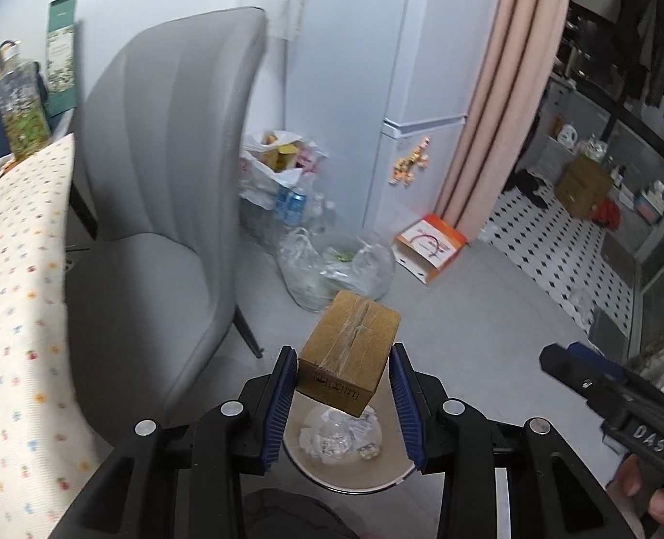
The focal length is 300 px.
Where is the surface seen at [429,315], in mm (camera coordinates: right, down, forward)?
(355, 165, 1033)

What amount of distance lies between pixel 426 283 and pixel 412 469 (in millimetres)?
844

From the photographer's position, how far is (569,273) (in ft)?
4.19

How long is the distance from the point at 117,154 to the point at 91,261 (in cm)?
24.6

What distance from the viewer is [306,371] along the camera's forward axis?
0.11 meters

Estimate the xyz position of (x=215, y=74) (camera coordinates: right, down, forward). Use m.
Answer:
(-0.155, -0.259, 0.308)

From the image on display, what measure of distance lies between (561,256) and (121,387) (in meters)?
1.98

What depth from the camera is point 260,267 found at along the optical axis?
3.613 feet

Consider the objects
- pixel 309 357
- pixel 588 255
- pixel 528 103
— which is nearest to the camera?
pixel 309 357

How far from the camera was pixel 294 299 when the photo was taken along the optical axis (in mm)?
1010

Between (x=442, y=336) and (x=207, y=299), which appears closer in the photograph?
(x=207, y=299)

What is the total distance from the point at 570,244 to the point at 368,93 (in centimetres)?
164.6

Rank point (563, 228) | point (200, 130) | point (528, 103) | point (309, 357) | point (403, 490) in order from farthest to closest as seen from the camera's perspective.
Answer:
point (563, 228), point (528, 103), point (403, 490), point (200, 130), point (309, 357)

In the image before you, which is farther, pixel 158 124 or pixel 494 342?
pixel 494 342

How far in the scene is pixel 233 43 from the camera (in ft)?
0.94

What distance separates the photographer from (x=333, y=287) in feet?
3.00

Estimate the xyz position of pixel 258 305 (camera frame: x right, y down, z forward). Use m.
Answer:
(-0.252, 0.124, 0.994)

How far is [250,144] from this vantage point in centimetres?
97.9

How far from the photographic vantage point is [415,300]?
3.520 ft

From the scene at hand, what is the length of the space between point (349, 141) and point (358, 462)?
883 mm

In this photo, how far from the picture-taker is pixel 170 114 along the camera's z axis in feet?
1.38

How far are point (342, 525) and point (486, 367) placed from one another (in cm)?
83.2

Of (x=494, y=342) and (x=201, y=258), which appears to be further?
(x=494, y=342)
